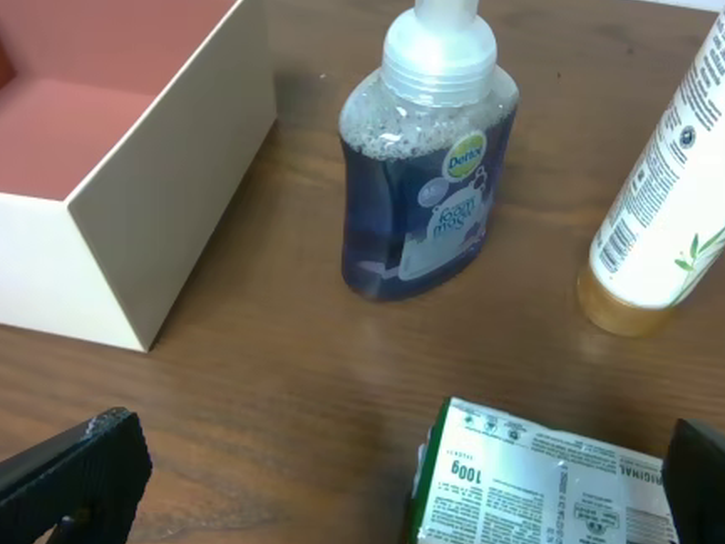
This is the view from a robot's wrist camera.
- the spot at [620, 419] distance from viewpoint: 9.1 inches.
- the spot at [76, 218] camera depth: 7.2 inches.
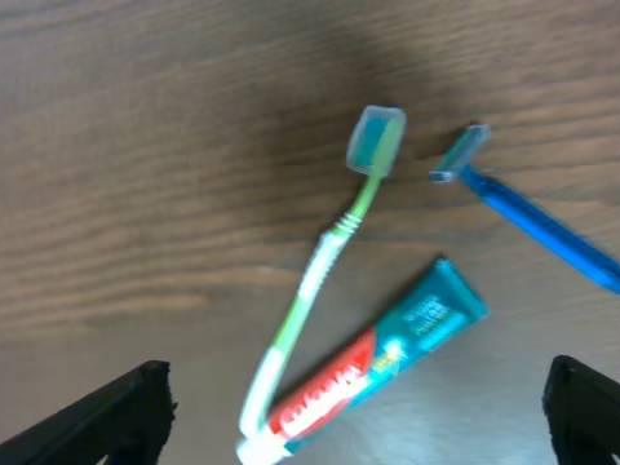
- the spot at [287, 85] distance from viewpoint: 9.7 inches.
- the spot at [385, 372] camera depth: 8.1 inches.
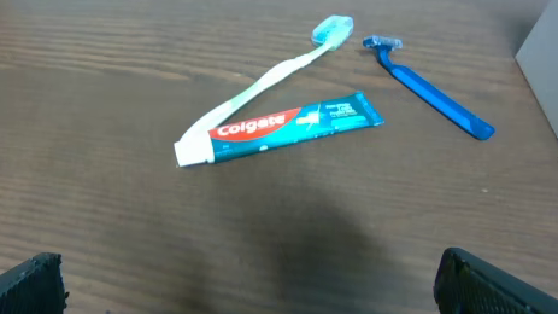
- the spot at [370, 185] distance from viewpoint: 10.2 inches.
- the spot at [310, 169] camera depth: 10.4 inches.
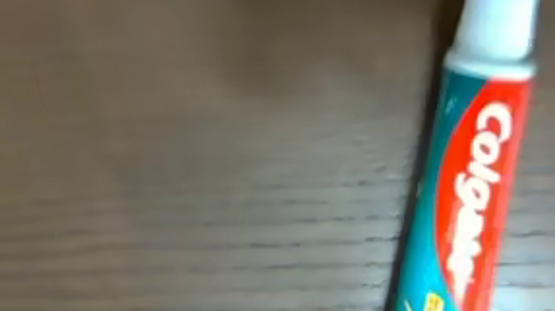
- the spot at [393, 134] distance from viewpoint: 6.9 inches.
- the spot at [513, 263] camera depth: 7.0 inches.
